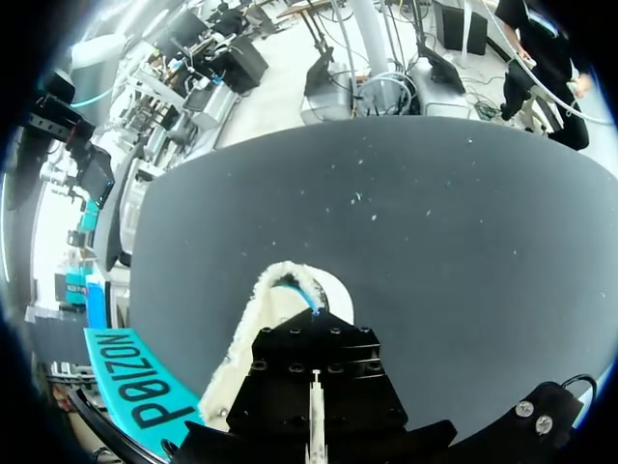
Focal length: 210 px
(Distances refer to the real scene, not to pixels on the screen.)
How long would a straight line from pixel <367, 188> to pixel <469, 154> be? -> The vector from pixel <367, 188> to pixel <469, 154> has a length of 4.6in.
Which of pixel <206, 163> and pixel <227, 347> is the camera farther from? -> Depth comparison of pixel <206, 163> and pixel <227, 347>: the farther is pixel <206, 163>.
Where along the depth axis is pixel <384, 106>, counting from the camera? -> The estimated depth of pixel <384, 106> from the camera is 32.4in.
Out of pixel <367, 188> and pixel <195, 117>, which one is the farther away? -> Seen from the camera, of pixel <367, 188> and pixel <195, 117> the further one is pixel <195, 117>.
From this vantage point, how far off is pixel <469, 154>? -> The camera is separated from pixel <469, 154> by 5.8in.
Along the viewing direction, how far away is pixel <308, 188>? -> The depth of pixel <308, 188> is 8.0in.
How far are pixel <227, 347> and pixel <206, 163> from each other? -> Measured point to point, pixel <227, 347> and pixel <206, 163> are 11.1in apart.
